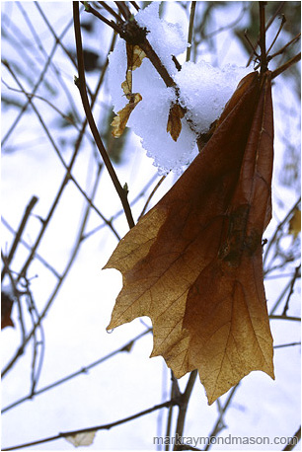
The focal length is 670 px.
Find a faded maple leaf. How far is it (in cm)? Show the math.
Location: (208, 252)
Endpoints: (185, 373), (250, 74)
Apparent size = sqrt((250 - 185)^2 + (373 - 74)^2) = 306 px
True size ≈ 11.3 cm
Distance = focal length * true size / apparent size = 670 * 11.3 / 306 = 24.7 cm
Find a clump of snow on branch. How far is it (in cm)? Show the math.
Location: (206, 91)
Endpoints: (188, 118), (227, 65)
Apparent size = sqrt((227 - 188)^2 + (118 - 65)^2) = 66 px
True size ≈ 2.6 cm
Distance = focal length * true size / apparent size = 670 * 2.6 / 66 = 26.4 cm
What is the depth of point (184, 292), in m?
0.253
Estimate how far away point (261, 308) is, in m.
0.249
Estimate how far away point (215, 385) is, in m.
0.254
